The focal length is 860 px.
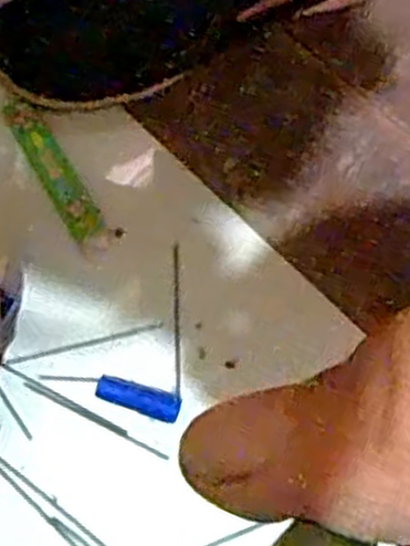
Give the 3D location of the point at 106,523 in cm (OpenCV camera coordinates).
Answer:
(-5.3, 13.3, 46.8)

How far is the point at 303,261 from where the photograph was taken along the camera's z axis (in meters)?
0.506

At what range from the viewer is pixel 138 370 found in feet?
1.593

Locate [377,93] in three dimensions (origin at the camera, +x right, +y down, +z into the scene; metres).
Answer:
(0.109, -0.113, 0.539)

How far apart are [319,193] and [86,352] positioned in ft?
0.550

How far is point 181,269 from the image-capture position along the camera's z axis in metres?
0.504

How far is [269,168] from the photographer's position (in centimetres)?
52.2

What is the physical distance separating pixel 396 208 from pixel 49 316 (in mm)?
215

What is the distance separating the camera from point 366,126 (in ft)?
1.748

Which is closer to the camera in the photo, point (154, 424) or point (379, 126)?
point (154, 424)

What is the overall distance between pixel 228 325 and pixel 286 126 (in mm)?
130

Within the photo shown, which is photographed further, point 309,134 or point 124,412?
point 309,134

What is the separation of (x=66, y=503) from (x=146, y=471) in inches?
1.80

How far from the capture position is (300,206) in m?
0.516

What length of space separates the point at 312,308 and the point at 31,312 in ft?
0.526

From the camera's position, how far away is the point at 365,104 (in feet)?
1.757

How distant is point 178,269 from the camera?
0.504 m

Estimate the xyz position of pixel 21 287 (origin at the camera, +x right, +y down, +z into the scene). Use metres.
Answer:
(-0.105, 0.008, 0.495)

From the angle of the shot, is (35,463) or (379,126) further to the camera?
(379,126)

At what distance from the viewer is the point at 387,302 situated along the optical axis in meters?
0.496

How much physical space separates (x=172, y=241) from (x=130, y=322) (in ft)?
0.177
